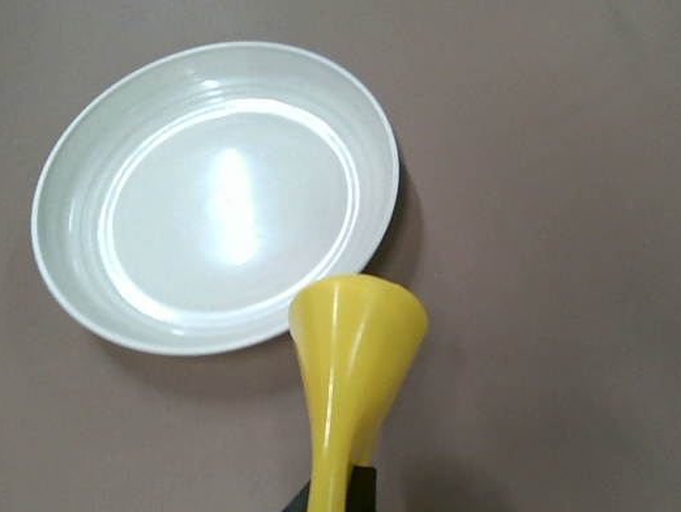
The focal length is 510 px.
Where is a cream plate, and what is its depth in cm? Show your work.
Position in the image: (228, 179)
Opposite edges: (68, 312), (356, 81)
Apparent span = √((356 - 68)² + (312 - 81)²) = 369 px
True span ≈ 19.8 cm
Depth = focal length · true span / apparent span = 510 · 19.8 / 369 = 27.4 cm
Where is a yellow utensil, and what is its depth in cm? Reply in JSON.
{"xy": [359, 327], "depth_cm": 15.1}
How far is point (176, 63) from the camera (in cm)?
30.7
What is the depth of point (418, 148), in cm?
30.1
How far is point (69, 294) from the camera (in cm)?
25.6
